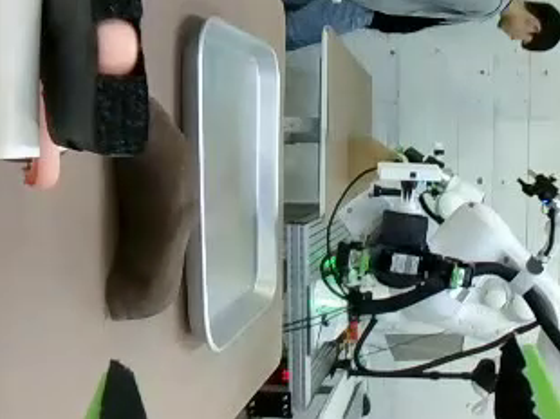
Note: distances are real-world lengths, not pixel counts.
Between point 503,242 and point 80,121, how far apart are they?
28.28 inches

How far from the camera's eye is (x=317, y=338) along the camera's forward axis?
2175mm

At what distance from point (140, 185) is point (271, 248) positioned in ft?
1.47

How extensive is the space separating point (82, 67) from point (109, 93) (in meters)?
0.02

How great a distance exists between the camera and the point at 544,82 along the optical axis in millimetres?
3537

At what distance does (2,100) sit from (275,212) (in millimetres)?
704

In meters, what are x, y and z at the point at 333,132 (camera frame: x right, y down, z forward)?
(0.178, -0.259, 2.182)

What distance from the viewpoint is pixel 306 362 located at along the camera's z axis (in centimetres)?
214.6

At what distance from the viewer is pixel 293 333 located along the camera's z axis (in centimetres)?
214.9

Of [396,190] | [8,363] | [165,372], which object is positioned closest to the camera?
[8,363]

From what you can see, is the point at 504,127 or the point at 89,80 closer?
the point at 89,80

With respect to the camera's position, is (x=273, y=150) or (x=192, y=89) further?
(x=273, y=150)

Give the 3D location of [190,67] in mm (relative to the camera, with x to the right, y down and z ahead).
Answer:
(-91, -142, 640)

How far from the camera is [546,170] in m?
3.58

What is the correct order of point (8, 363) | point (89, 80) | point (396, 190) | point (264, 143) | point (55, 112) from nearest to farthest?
point (89, 80), point (55, 112), point (8, 363), point (396, 190), point (264, 143)

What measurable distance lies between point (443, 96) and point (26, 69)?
3.77m

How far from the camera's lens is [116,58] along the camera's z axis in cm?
22.2

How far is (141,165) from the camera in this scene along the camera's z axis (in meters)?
0.52

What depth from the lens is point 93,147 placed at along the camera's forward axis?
225mm

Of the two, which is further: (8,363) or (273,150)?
(273,150)

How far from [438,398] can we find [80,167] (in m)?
3.58

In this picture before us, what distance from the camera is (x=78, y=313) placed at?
473 millimetres

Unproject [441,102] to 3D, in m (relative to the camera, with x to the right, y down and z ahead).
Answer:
(0.974, -0.651, 3.821)
